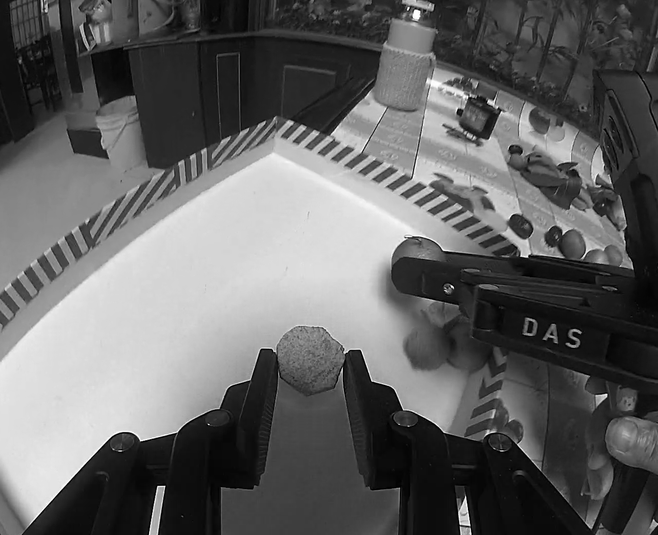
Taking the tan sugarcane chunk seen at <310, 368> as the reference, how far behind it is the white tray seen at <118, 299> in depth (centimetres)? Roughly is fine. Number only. 3
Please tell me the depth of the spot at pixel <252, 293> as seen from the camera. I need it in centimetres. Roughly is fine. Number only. 18
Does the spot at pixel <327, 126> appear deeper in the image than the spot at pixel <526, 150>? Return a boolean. false
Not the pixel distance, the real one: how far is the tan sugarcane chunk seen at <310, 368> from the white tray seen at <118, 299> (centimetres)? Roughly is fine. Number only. 12
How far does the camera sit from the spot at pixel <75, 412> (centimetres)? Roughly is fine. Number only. 11
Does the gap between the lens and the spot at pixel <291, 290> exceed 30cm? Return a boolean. false
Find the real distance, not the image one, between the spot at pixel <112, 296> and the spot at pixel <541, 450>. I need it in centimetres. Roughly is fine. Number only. 28
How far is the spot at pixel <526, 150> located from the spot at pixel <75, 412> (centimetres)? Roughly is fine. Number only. 68
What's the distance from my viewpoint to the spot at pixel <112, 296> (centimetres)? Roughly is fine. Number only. 15
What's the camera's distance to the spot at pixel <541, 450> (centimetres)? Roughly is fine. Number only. 14
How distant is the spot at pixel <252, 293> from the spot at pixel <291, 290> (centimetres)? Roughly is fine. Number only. 2
